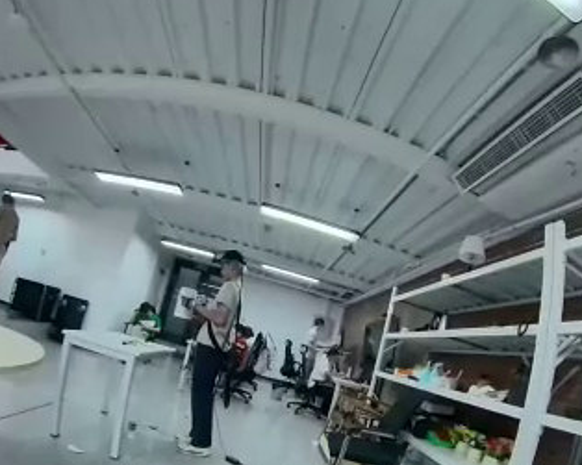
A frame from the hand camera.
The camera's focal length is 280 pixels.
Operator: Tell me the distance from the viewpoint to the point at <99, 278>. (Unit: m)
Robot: 4.75 meters
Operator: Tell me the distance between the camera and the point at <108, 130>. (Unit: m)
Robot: 3.30 meters
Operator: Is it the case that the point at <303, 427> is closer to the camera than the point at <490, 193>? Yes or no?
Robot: no
